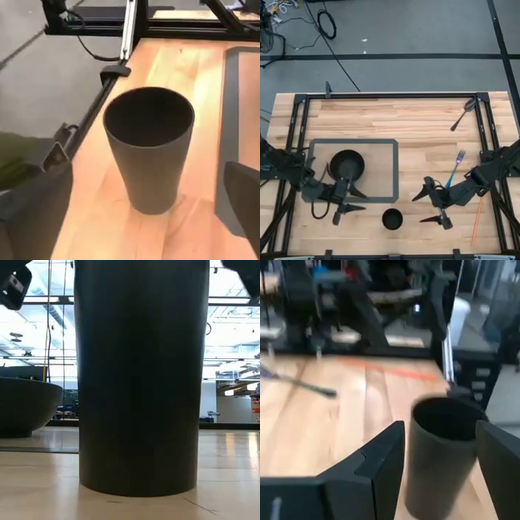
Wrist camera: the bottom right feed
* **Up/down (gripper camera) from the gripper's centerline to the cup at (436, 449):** down
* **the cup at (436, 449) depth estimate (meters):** 0.206
